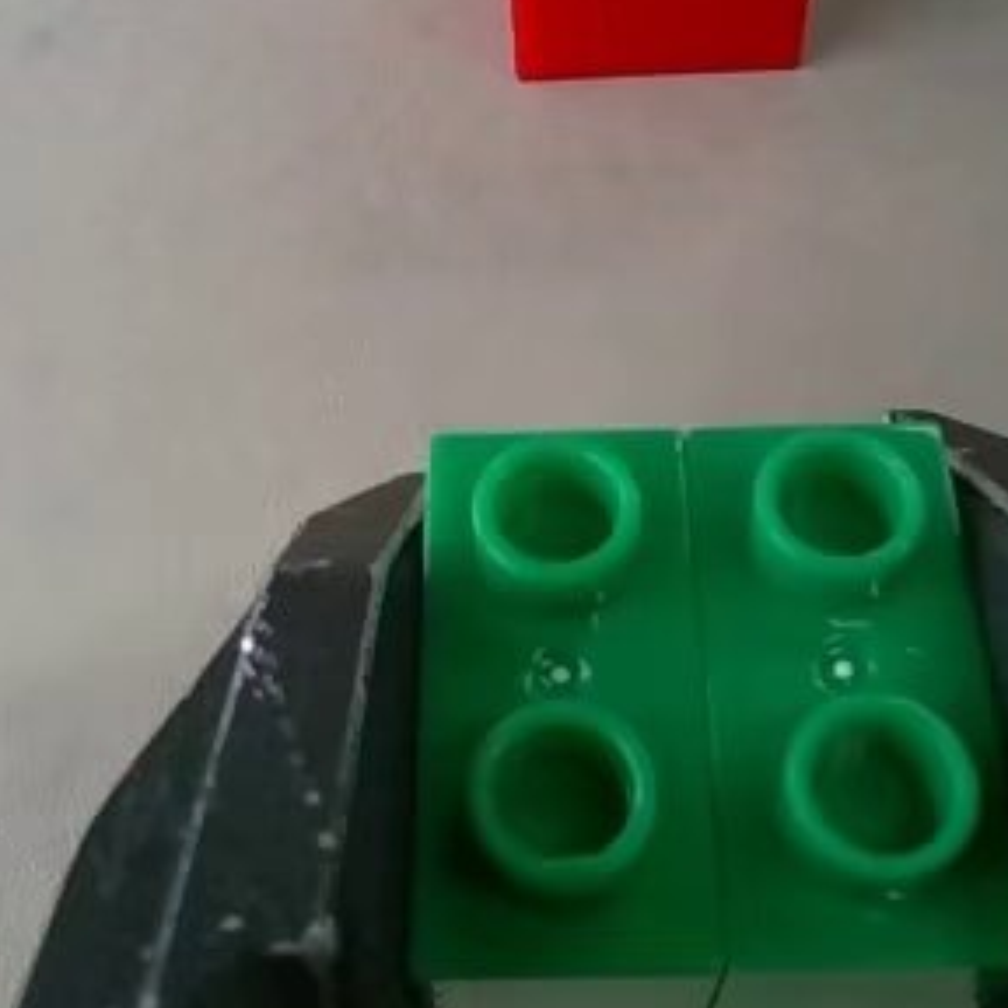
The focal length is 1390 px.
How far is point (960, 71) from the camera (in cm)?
14.1
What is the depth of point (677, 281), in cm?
12.7
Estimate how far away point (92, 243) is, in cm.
13.3
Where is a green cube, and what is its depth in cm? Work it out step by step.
Position in the image: (687, 701)
Opposite edges: (420, 762), (1001, 747)
Apparent size = √((1001 − 420)² + (762 − 747)²) = 581 px
Real size ≈ 3.2 cm
Depth = focal length × real size ÷ apparent size = 1390 × 3.2 ÷ 581 = 7.7 cm
